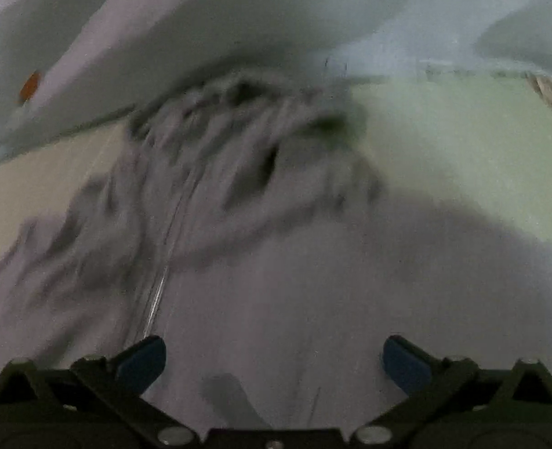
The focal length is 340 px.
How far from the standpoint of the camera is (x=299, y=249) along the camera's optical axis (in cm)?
20.2

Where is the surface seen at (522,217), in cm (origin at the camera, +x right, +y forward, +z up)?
(18.8, 20.9, 1.0)

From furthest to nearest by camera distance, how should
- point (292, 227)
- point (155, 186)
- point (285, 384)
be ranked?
point (155, 186), point (292, 227), point (285, 384)

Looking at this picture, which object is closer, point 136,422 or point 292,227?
point 136,422

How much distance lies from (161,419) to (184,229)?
0.601 feet

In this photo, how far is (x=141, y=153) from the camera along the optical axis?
0.305 m

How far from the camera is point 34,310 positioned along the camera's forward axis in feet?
0.677

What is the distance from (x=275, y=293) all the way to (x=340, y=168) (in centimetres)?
10.7

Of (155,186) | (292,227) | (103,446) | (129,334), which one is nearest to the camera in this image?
(103,446)

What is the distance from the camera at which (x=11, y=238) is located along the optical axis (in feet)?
0.968

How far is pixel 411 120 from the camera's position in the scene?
0.315 meters

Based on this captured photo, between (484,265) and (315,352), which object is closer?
(315,352)

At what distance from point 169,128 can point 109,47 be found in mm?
151

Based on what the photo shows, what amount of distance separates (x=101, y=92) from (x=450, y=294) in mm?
459

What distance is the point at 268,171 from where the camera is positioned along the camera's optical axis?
0.255m

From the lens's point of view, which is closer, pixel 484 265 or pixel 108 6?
pixel 484 265

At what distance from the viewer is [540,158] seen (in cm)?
25.5

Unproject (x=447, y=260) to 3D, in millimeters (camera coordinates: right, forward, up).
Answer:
(109, 194, -21)

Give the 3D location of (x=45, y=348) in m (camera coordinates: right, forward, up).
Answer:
(-0.156, 0.177, -0.079)

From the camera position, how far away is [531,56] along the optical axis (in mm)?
351

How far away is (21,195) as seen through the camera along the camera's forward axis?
14.00 inches

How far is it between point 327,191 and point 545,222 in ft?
0.581

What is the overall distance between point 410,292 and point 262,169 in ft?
0.458
